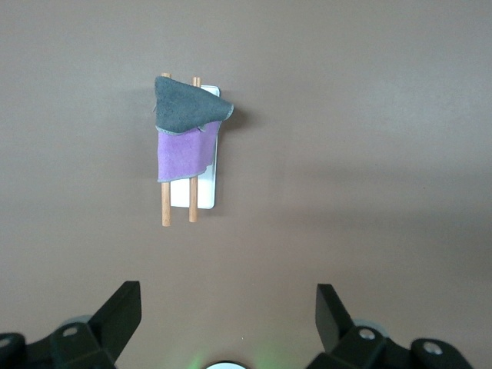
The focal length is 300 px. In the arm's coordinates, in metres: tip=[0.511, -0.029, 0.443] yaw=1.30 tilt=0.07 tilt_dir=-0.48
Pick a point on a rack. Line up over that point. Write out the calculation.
Rack: at (204, 193)
Where the gripper would land: (246, 183)
Offset right in the image ≈ -0.084 m
Offset up in the image ≈ -0.017 m
Image right, in the arm's axes = (cos(yaw), sin(yaw)) = (cos(1.30), sin(1.30)) = (0.267, 0.964)
Image up, in the arm's axes = (-sin(yaw), cos(yaw)) = (-0.964, 0.267)
Move = offset right × image right + offset up × image up = -0.084 × (0.267, 0.964) + (-0.017) × (-0.964, 0.267) = (-0.006, -0.086) m
New position = tip + move = (0.511, -0.029) + (-0.006, -0.086) = (0.505, -0.115) m
Length of the move = √((-0.006)² + (-0.086)²) = 0.086 m
Lined up before the move (within 0.02 m)? 0.086 ≥ 0.02, so no
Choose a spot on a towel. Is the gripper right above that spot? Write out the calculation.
Towel: at (185, 130)
Where the gripper would land: (246, 183)
Offset right in the image ≈ -0.089 m
Offset up in the image ≈ 0.104 m
Image right, in the arm's axes = (cos(yaw), sin(yaw)) = (cos(1.30), sin(1.30)) = (0.267, 0.964)
Image up, in the arm's axes = (-sin(yaw), cos(yaw)) = (-0.964, 0.267)
Move = offset right × image right + offset up × image up = -0.089 × (0.267, 0.964) + 0.104 × (-0.964, 0.267) = (-0.124, -0.058) m
New position = tip + move = (0.511, -0.029) + (-0.124, -0.058) = (0.387, -0.087) m
Length of the move = √((-0.124)² + (-0.058)²) = 0.137 m
Lined up (within 0.02 m)? 0.137 ≥ 0.02, so no
